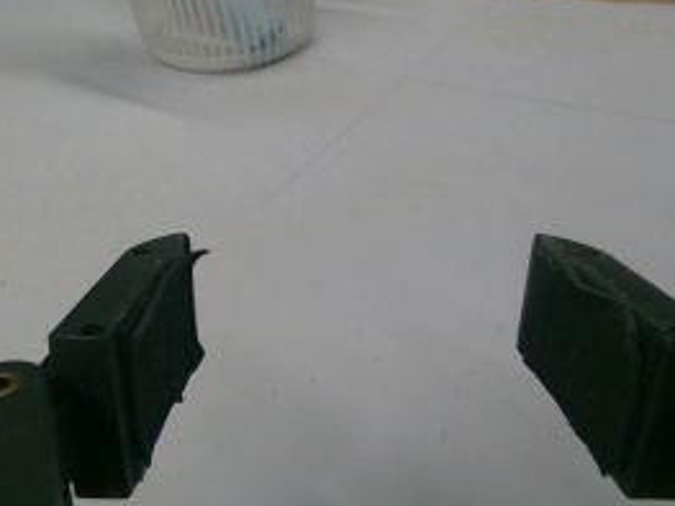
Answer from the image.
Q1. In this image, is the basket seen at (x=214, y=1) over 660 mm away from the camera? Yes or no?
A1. no

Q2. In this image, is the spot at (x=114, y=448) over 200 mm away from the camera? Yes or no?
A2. no

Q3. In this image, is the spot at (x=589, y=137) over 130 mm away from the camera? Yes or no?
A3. yes

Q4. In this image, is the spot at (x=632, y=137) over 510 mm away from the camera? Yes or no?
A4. no

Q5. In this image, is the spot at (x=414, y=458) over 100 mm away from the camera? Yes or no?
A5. yes

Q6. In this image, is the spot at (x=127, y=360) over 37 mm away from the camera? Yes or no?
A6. yes

